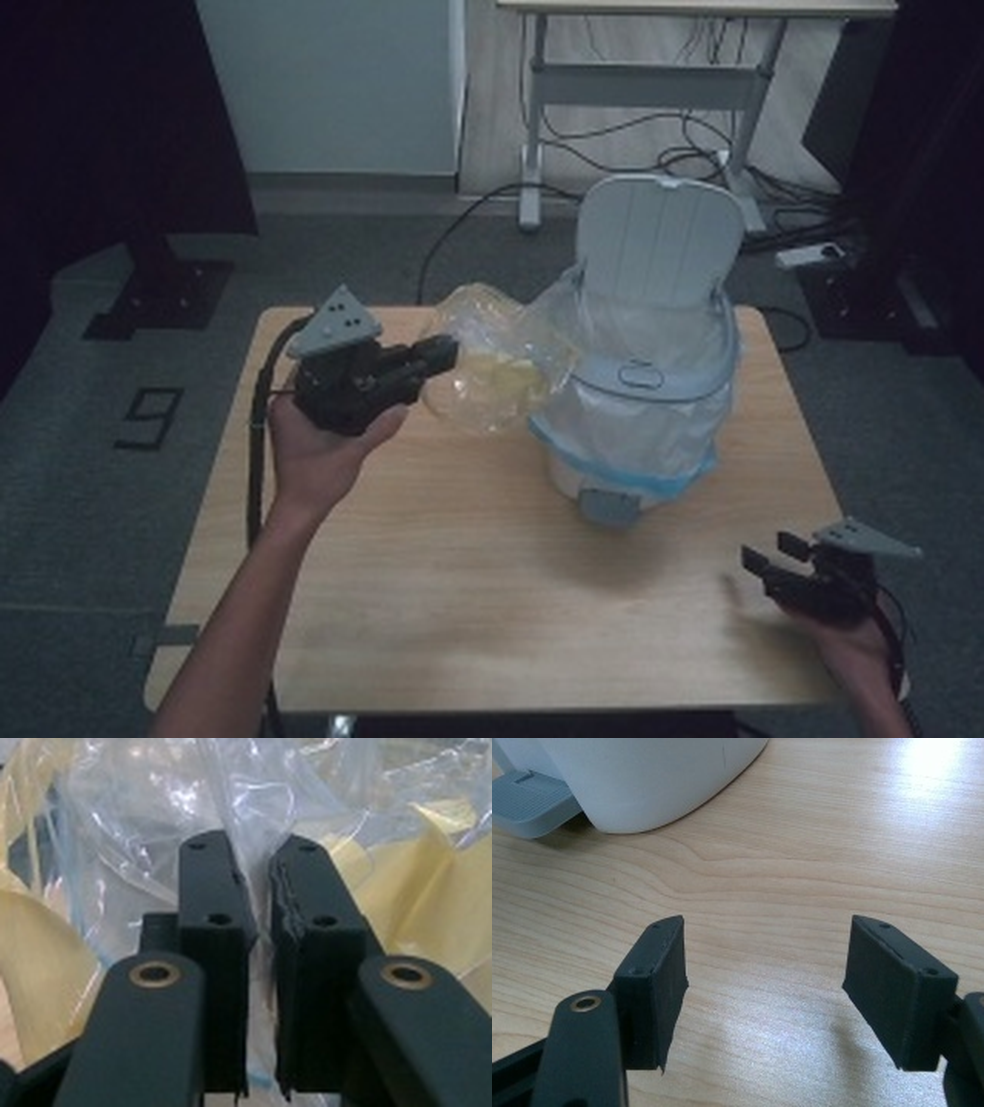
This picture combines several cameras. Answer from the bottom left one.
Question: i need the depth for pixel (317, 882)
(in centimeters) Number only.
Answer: 9.8

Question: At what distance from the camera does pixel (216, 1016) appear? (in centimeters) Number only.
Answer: 8.7

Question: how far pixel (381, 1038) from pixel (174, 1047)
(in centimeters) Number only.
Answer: 2.4

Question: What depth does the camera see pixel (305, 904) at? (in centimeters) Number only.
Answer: 9.1

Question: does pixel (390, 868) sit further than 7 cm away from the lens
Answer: yes

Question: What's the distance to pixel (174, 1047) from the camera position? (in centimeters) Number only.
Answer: 6.4

